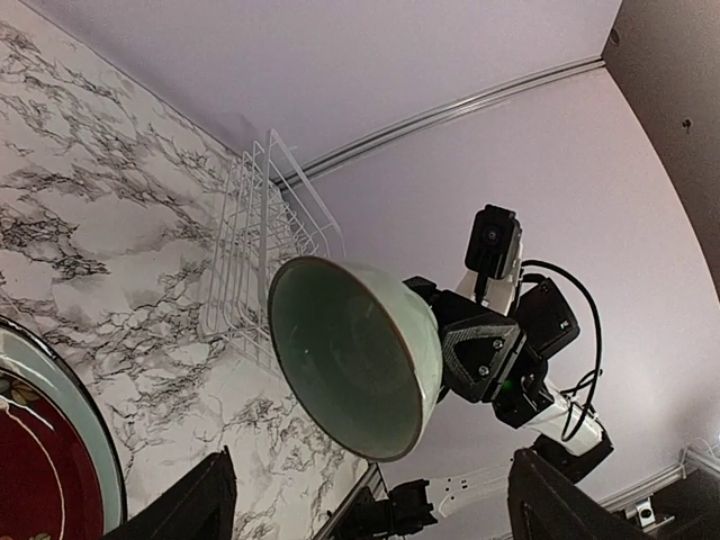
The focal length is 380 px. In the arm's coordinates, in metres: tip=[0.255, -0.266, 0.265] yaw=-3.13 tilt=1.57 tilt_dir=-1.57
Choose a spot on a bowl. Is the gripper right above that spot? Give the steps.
Bowl: at (349, 354)
Where the gripper would land: (5, 502)
Offset right in the picture ≈ 0.043 m
Offset up in the picture ≈ 0.126 m
Picture right, in the arm's axes = (cos(yaw), sin(yaw)) = (cos(-3.13), sin(-3.13)) = (-1.000, -0.012)
Picture up, in the arm's axes = (-sin(yaw), cos(yaw)) = (0.012, -1.000)
Move = offset right * picture right + offset up * picture up = 0.043 * (-1.000, -0.012) + 0.126 * (0.012, -1.000) = (-0.041, -0.127) m
New position = tip + move = (0.255, -0.266) + (-0.041, -0.127) = (0.214, -0.393) m
Length of the move = sqrt((-0.041)^2 + (-0.127)^2) = 0.133 m
Lined up (within 0.02 m)? 0.133 >= 0.02, so no
